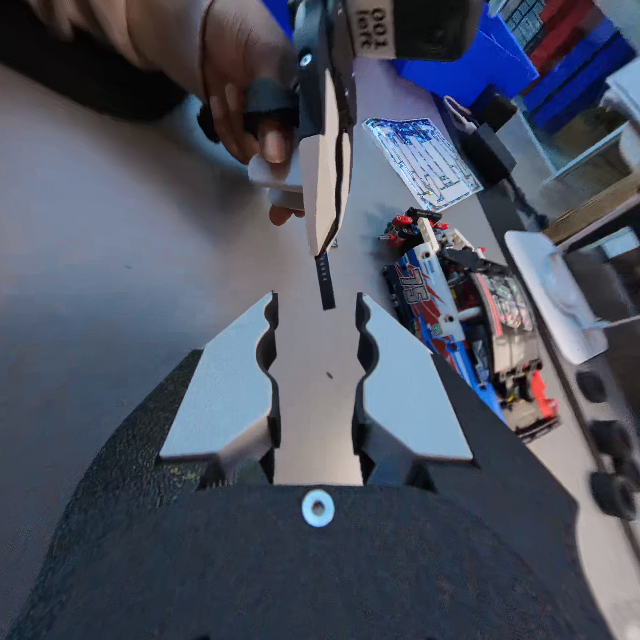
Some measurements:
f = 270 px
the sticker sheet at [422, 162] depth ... 16.1 inches.
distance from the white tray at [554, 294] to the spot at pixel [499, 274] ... 10.5 inches.
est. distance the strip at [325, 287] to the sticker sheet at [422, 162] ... 14.1 inches.
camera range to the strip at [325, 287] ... 6.7 inches.
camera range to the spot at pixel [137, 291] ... 6.9 inches.
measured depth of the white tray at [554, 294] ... 16.7 inches.
